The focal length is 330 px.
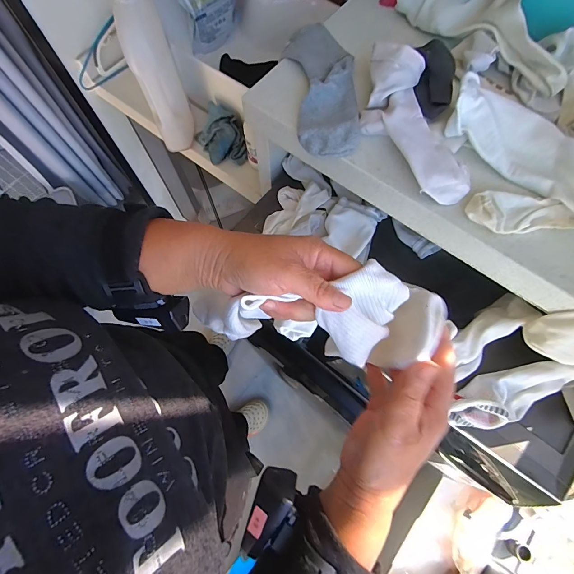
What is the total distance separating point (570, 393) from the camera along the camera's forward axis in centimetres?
43.1

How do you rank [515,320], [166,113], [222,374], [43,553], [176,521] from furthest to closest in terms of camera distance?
[222,374], [166,113], [515,320], [176,521], [43,553]

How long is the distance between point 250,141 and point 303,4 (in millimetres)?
315

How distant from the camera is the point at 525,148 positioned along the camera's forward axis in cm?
37.5

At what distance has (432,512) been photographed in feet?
2.446

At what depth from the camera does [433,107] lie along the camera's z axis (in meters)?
0.392

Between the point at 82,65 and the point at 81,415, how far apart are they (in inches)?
33.68

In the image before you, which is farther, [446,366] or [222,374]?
[222,374]

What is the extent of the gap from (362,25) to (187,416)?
23.54 inches

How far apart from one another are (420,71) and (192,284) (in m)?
0.369

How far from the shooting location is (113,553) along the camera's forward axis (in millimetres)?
166

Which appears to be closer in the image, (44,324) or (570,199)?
(44,324)

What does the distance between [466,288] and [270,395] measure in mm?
925

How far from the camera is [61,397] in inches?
7.54

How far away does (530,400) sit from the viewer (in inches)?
16.85

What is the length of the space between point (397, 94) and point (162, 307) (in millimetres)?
361

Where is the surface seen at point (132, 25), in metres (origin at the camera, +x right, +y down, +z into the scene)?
(-0.230, -0.390, 0.489)

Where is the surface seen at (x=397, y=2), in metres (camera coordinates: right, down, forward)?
(0.158, -0.406, 0.467)

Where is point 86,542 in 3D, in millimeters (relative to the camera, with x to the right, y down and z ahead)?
(-101, 129, 165)

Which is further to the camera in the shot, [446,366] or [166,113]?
[166,113]

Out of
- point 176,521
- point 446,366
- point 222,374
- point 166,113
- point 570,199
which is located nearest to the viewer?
point 176,521

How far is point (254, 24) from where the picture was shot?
73.1cm

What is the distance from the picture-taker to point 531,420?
44.1 centimetres
